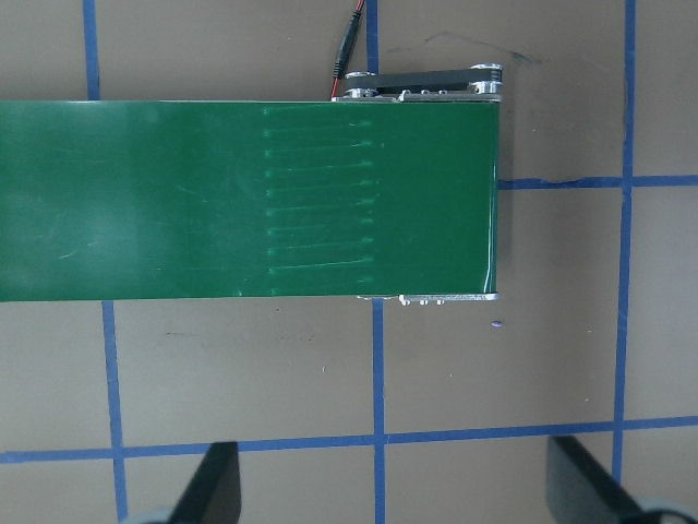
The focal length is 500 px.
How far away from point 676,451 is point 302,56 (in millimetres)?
532

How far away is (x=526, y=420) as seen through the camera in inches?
19.49

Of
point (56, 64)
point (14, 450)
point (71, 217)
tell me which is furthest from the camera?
point (14, 450)

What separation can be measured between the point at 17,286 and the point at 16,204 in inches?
2.43

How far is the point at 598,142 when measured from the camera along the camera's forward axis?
46.9 centimetres

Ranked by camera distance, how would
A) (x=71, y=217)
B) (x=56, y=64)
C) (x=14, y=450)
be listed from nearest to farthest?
(x=71, y=217)
(x=56, y=64)
(x=14, y=450)

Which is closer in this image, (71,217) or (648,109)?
(71,217)

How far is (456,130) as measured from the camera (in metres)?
0.39

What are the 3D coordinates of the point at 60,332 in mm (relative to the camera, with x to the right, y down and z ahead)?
(-265, 64, 456)

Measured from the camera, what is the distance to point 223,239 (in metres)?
0.39

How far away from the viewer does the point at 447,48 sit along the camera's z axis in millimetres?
450

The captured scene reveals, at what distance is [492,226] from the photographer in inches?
15.68

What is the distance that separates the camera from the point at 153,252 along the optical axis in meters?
0.39

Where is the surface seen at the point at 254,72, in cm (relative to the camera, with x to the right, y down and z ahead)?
(-8.6, -16.5, 44.1)

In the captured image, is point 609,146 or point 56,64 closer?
point 56,64

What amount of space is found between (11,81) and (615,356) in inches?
23.87

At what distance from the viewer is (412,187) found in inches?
15.43

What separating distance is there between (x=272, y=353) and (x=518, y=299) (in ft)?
0.78

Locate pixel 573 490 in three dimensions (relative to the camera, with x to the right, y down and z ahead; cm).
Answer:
(5.6, 5.8, 12.8)

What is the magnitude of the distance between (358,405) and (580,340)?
8.85 inches

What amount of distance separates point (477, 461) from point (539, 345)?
0.13 m

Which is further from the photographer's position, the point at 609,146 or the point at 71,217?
the point at 609,146

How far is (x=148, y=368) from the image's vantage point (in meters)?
0.47
